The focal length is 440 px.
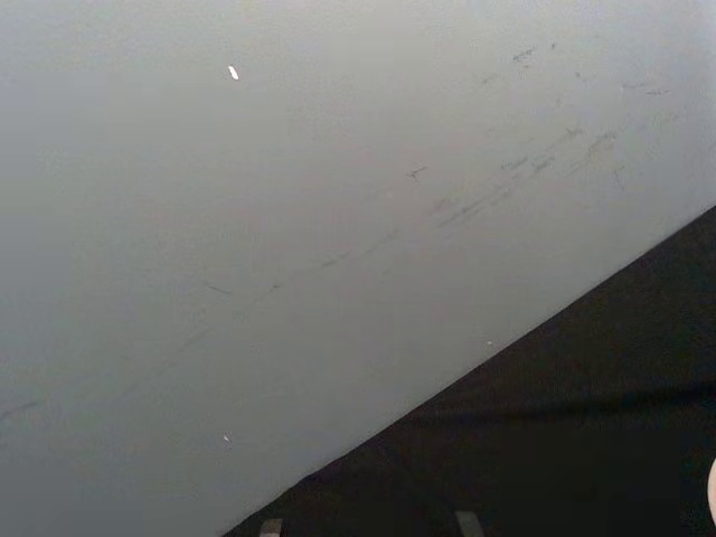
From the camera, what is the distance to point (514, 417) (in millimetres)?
304

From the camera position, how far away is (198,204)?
0.349 metres

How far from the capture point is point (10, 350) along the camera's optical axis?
12.36 inches

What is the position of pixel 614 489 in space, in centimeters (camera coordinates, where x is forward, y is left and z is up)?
(26.1, -15.3, -13.6)

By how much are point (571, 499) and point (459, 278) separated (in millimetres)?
222

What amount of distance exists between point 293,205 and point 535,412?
0.244 metres

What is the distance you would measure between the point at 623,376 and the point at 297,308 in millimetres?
262

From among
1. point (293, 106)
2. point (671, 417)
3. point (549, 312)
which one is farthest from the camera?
point (549, 312)

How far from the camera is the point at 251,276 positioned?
0.369 metres

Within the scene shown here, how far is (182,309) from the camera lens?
352 mm

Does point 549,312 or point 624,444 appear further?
point 549,312

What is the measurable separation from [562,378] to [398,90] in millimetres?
277

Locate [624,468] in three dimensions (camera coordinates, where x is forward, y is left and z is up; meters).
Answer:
(0.271, -0.165, -0.128)

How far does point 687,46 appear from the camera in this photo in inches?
20.34

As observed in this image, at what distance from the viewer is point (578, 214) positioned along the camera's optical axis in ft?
1.584

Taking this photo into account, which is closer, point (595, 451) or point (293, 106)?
point (595, 451)

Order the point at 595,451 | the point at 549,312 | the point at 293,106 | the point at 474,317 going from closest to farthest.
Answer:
the point at 595,451
the point at 293,106
the point at 474,317
the point at 549,312

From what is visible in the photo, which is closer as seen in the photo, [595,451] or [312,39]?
[595,451]

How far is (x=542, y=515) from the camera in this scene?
24.8 centimetres

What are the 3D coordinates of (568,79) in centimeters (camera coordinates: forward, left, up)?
(46.2, -22.1, 19.2)

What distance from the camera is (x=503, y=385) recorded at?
0.335 metres

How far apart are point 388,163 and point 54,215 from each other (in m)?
0.267

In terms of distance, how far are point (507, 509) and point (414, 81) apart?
13.60 inches
